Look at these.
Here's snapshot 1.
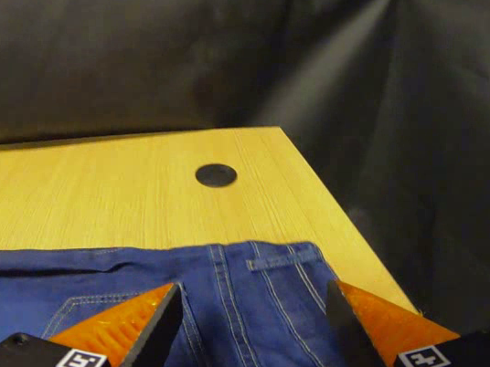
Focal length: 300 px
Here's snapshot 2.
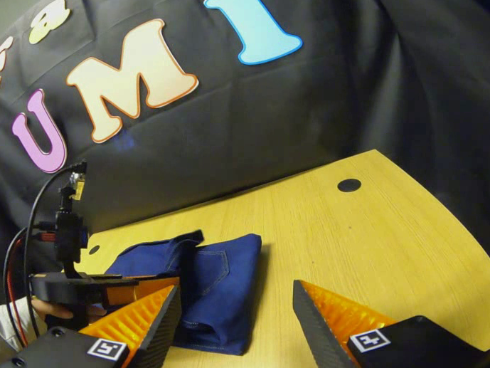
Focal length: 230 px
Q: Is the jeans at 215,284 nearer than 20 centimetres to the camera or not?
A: no
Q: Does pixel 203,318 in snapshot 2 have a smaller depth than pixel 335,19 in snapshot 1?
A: yes
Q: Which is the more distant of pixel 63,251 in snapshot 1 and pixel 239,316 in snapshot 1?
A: pixel 63,251 in snapshot 1
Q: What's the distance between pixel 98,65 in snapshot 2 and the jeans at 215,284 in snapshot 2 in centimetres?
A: 71.4 centimetres
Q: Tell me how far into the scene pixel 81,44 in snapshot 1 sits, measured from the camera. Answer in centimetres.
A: 29.7 centimetres
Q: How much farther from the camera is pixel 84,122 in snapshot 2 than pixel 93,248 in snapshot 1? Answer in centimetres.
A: 28.3 centimetres
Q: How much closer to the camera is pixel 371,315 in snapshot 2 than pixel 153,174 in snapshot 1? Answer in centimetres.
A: 30.8 centimetres
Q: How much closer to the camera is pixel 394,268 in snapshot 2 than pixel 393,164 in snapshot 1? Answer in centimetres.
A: 35.3 centimetres
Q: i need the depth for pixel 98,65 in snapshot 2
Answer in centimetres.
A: 47.4 centimetres
